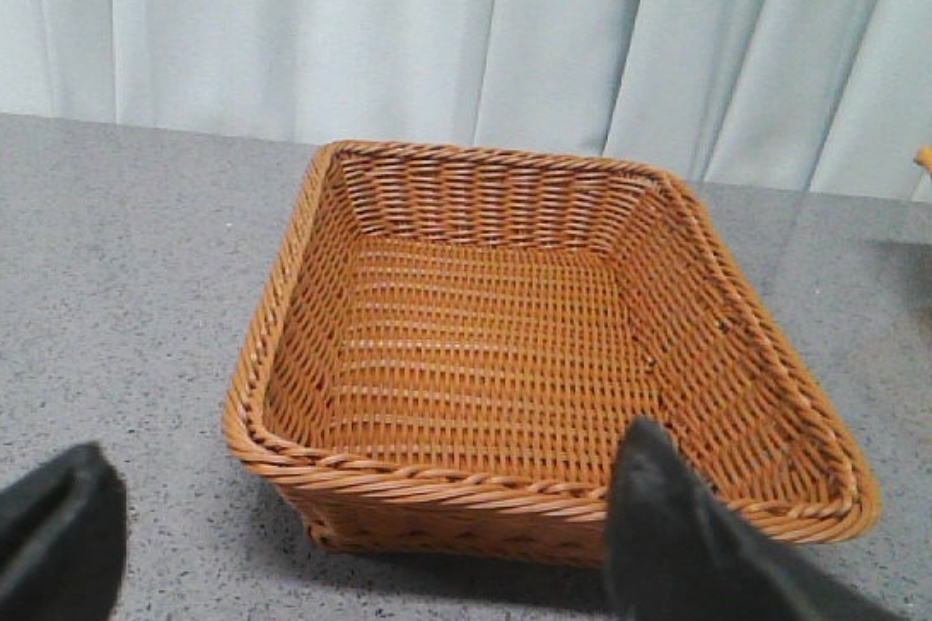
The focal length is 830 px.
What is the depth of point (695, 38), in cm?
67.8
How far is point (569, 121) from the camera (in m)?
0.728
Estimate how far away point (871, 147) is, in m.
0.730
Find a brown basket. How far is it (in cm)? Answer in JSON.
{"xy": [471, 318], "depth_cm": 48.8}
